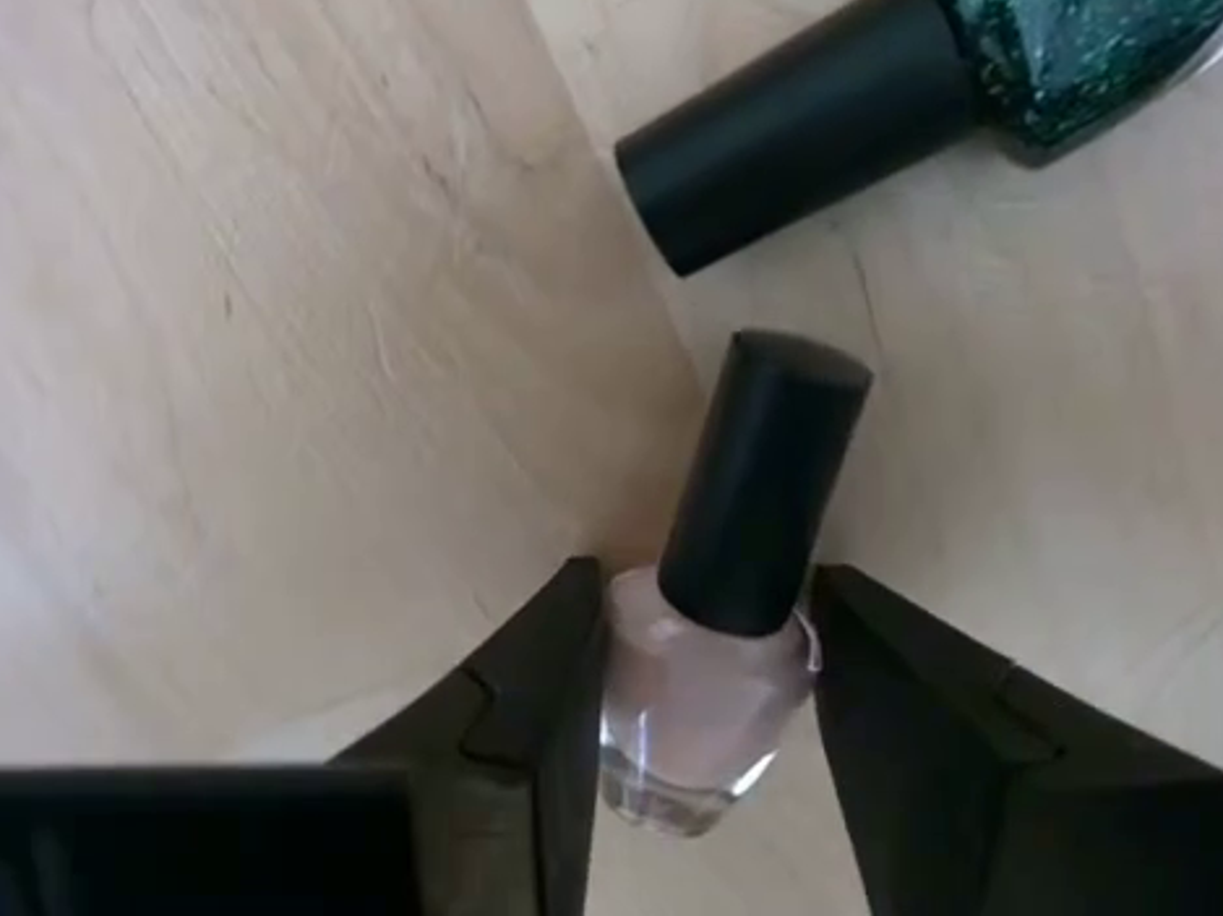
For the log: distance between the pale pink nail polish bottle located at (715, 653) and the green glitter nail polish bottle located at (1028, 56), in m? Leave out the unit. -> 0.065
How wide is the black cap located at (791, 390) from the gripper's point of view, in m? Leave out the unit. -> 0.014
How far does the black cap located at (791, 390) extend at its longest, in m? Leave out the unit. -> 0.033
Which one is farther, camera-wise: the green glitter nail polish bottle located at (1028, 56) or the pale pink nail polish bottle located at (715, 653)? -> pale pink nail polish bottle
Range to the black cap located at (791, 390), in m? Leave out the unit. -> 0.083
